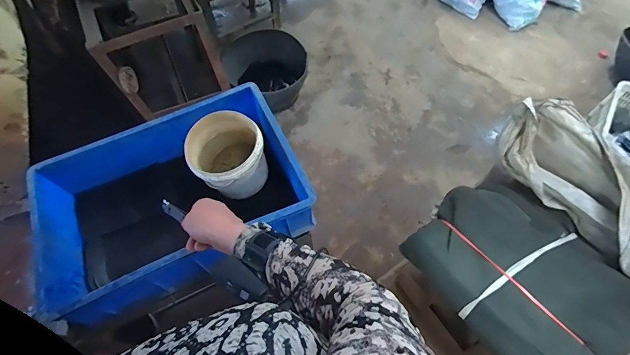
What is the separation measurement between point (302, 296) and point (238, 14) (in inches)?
84.02

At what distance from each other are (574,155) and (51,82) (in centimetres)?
137.3

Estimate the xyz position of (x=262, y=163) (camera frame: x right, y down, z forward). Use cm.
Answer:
(-11.5, -3.1, 77.3)

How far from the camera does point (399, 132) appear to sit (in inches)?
67.31

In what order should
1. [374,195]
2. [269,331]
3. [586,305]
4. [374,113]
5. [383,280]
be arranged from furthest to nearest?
1. [374,113]
2. [374,195]
3. [383,280]
4. [586,305]
5. [269,331]

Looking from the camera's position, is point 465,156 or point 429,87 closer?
point 465,156

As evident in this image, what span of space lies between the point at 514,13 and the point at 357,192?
4.646ft

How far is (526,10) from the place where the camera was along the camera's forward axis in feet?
6.411

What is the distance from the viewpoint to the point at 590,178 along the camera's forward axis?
2.164 ft

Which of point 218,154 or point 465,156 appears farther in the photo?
point 465,156

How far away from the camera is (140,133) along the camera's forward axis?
782 millimetres

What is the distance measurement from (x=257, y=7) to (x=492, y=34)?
1386mm

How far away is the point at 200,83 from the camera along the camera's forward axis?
197.6 centimetres

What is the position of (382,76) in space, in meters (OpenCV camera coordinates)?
(0.358, -0.534, 1.873)

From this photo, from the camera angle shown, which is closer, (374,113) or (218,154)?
(218,154)

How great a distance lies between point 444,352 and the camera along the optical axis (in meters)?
0.836

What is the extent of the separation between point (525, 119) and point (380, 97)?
1.182m

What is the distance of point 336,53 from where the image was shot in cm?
192.3

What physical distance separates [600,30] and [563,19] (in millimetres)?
206

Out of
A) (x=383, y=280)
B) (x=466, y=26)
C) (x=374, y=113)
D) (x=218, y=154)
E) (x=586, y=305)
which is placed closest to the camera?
(x=586, y=305)

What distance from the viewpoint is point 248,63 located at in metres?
1.816

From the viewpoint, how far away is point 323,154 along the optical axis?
1675 millimetres

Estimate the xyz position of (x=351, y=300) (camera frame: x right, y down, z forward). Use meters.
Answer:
(0.035, 0.116, 0.335)
